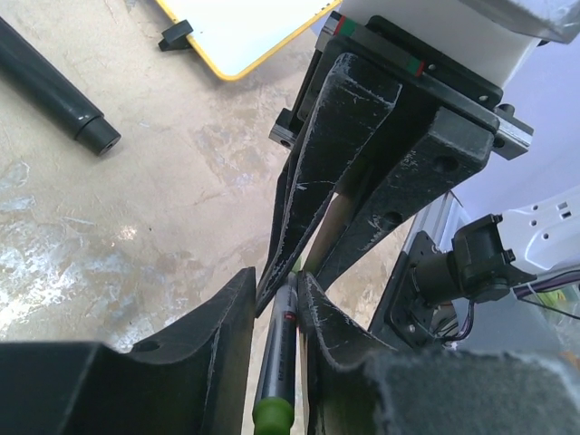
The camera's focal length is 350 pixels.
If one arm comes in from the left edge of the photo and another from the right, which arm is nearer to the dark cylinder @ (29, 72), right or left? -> Left
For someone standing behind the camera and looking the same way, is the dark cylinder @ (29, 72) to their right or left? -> Left
